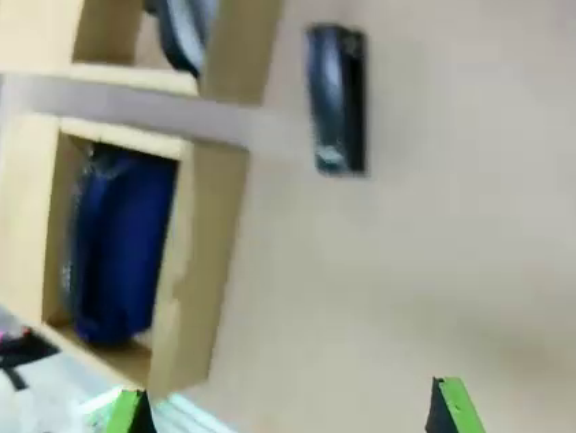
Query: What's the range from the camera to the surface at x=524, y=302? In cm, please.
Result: It's about 33.6 cm away.
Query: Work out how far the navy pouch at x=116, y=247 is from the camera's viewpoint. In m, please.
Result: That's 0.478 m.
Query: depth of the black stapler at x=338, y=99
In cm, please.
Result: 36.3 cm, roughly.
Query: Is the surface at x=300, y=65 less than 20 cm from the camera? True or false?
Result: False.
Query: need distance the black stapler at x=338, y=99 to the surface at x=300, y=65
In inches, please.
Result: My estimate is 3.3 in.
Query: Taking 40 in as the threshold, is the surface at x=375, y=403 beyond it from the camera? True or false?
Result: False.
